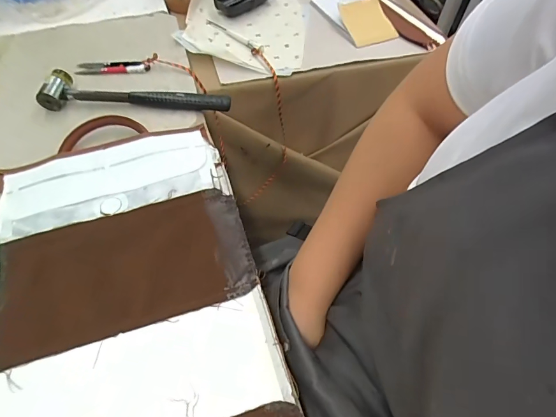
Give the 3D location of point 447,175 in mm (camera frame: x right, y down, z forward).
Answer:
(98, -19, 208)

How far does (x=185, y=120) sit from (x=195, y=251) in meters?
0.191

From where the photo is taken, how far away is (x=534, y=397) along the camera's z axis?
13.3 cm

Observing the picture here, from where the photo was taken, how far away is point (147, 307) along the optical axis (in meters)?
0.321

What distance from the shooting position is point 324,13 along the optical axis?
65.0cm

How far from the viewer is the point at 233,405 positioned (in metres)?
0.280

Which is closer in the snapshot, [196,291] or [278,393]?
[278,393]

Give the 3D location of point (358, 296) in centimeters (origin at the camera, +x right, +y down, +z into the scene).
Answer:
(7.3, 8.0, 32.7)

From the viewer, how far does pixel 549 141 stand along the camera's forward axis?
156 millimetres

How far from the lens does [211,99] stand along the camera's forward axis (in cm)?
46.3

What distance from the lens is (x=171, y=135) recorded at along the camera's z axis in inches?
16.79

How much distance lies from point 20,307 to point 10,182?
0.152 m

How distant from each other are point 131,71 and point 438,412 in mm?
536

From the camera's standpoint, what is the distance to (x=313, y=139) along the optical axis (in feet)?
2.232

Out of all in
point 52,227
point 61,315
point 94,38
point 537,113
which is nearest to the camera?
point 537,113

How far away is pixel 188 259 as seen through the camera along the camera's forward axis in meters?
0.346

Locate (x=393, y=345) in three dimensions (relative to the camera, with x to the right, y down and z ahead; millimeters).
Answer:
(72, 86, 226)

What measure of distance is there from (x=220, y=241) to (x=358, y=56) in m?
0.401

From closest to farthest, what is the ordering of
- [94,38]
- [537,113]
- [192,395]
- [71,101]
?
[537,113] < [192,395] < [71,101] < [94,38]

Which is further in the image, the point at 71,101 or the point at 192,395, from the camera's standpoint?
the point at 71,101

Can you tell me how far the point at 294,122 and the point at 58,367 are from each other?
493 mm

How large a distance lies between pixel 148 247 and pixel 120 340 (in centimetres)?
8.7

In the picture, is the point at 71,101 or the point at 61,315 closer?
the point at 61,315
